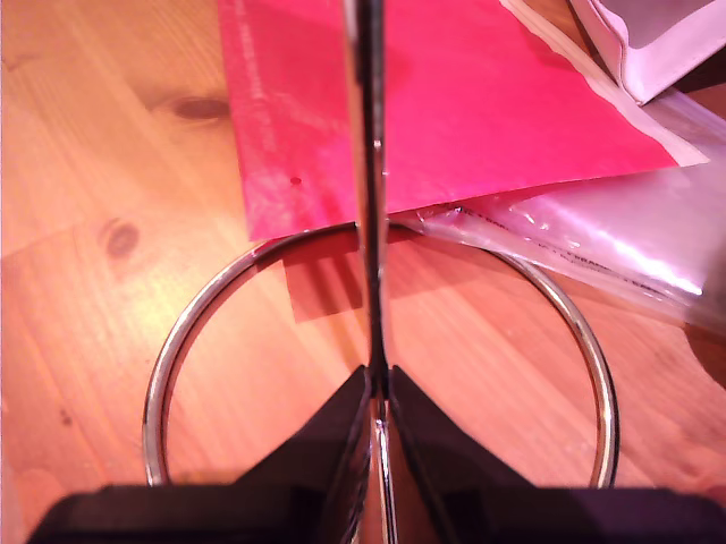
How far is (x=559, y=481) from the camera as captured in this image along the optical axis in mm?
137

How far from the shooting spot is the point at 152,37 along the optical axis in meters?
0.28

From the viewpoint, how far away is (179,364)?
0.16 meters

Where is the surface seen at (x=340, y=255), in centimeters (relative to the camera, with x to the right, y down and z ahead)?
(-1.1, -0.7, 18.6)

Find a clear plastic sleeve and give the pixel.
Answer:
[613, 238]

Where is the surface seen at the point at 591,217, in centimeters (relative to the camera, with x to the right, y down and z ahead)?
(8.1, -2.1, 18.9)

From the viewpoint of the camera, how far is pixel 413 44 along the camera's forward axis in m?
0.26

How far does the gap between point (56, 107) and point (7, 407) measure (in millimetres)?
159

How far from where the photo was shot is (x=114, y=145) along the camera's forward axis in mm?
229

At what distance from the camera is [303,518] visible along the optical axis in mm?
62

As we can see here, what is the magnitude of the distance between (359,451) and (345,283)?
82mm

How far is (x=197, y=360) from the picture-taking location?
162 millimetres

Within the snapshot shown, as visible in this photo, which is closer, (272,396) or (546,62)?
(272,396)

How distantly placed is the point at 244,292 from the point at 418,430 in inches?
3.94

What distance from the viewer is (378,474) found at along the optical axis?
0.14m

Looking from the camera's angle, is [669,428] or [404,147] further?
[404,147]

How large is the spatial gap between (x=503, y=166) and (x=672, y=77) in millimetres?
96

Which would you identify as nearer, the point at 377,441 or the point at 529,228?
the point at 377,441
